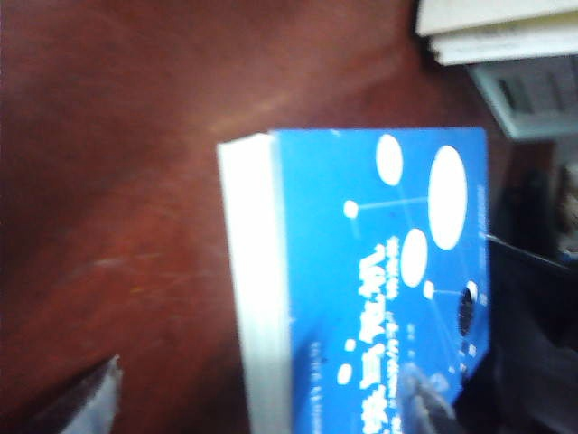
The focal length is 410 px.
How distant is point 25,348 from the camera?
3.39 inches

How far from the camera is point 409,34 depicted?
0.22 m

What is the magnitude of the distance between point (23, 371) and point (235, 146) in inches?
2.95

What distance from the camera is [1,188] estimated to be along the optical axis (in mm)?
82

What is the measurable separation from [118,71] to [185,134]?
2.2 centimetres

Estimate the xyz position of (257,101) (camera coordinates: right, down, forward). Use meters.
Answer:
(-0.013, -0.038, 0.135)

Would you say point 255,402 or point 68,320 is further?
point 255,402

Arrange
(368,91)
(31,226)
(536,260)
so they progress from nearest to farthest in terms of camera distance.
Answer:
1. (31,226)
2. (368,91)
3. (536,260)

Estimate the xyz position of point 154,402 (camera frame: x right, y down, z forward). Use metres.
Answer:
(-0.037, 0.049, 0.109)

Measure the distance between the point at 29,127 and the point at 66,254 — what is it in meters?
0.03

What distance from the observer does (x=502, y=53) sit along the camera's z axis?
226 millimetres

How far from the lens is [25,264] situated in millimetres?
86

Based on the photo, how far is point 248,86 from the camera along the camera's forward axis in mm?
132

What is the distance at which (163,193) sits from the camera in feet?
0.36

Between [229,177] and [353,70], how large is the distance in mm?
88

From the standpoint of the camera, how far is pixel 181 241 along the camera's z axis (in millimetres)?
114

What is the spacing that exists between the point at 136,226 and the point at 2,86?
41 millimetres

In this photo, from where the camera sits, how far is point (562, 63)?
31.8cm

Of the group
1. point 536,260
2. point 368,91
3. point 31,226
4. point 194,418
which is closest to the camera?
point 31,226

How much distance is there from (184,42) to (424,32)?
0.16 meters

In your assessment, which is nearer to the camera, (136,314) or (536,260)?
(136,314)

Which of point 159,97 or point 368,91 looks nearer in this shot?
point 159,97

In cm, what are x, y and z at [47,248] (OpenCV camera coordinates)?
(-5.4, 0.6, 8.9)
